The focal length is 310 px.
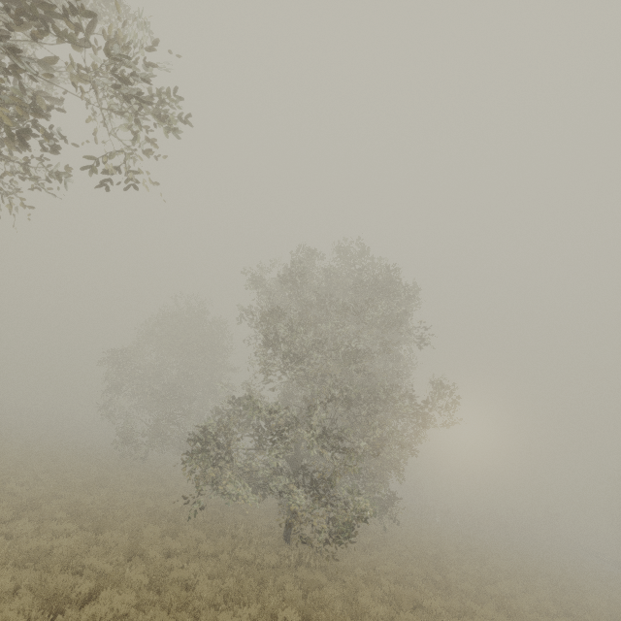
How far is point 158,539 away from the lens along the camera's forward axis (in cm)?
1116

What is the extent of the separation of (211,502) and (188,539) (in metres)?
8.79

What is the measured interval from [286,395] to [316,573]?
32.6 feet

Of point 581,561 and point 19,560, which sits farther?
point 581,561

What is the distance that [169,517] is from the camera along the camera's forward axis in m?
14.5

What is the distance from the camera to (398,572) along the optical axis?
13.5 metres

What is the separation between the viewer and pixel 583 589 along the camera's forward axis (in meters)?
19.1

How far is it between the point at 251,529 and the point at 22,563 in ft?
29.3

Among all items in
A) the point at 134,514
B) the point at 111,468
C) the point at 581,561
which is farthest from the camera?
the point at 581,561

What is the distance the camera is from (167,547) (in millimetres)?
11305

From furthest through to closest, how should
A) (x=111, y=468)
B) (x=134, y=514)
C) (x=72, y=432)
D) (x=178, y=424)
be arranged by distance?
1. (x=72, y=432)
2. (x=178, y=424)
3. (x=111, y=468)
4. (x=134, y=514)

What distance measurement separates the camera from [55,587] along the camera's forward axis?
718 centimetres

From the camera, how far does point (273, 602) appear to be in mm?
8930

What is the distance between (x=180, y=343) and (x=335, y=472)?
84.3ft

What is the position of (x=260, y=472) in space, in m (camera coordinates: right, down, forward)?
(-2.26, 7.30, 14.03)

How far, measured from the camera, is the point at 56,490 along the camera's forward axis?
14414mm

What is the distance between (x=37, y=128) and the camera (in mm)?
5156

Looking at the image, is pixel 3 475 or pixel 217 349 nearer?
pixel 3 475

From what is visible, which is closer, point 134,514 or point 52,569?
point 52,569

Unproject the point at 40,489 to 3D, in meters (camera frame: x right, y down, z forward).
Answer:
(-12.76, 8.45, 14.66)
